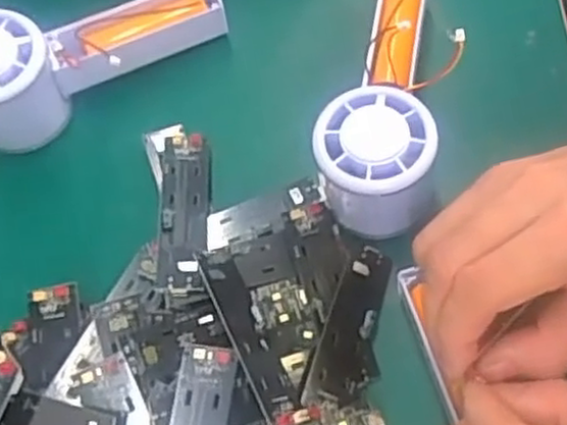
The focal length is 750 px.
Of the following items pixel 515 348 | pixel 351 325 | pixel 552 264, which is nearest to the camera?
pixel 552 264

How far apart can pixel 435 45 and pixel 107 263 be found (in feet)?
0.727

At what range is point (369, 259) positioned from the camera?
0.376 metres

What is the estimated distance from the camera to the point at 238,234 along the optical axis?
1.257 ft

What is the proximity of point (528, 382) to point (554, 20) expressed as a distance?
8.85 inches

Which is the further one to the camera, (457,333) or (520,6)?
(520,6)

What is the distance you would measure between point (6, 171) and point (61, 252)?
0.052m

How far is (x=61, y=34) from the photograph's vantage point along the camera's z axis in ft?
1.346

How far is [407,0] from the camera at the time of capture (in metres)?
0.401

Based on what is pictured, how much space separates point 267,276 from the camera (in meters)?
0.373

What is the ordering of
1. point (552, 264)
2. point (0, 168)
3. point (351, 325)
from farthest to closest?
point (0, 168), point (351, 325), point (552, 264)

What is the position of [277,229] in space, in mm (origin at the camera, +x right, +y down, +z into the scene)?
(-3, 9, 383)

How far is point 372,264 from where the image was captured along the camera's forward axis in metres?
0.375

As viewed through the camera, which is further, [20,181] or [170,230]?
[20,181]

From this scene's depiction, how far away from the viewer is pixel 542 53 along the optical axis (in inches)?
16.07

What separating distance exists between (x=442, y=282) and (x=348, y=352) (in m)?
0.084

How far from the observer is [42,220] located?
0.420 m

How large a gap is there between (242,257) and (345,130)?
0.084 m

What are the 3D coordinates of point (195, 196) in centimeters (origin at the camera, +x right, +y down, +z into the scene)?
(-4.5, -0.9, 39.1)

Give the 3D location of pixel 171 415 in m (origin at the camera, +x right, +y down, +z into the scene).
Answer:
(-0.047, 0.086, 0.326)

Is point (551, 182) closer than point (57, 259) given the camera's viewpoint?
Yes

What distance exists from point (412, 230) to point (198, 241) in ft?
0.354

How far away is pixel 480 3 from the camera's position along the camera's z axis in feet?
1.392
